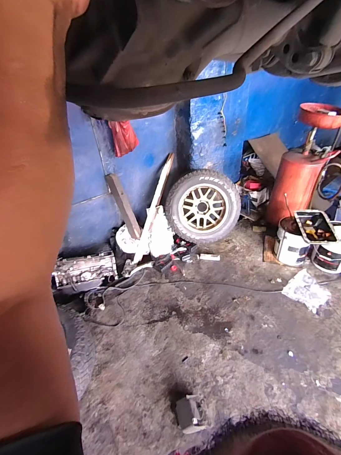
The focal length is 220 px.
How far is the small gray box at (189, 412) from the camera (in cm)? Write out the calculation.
Endpoints: (186, 395), (197, 432)
Actual size ≈ 20.8 cm
Size in pixels = √((197 − 186)² + (432 − 395)²) = 39 px
Depth = focal length × actual size ÷ size in pixels = 220 × 20.8 ÷ 39 = 117.3 cm
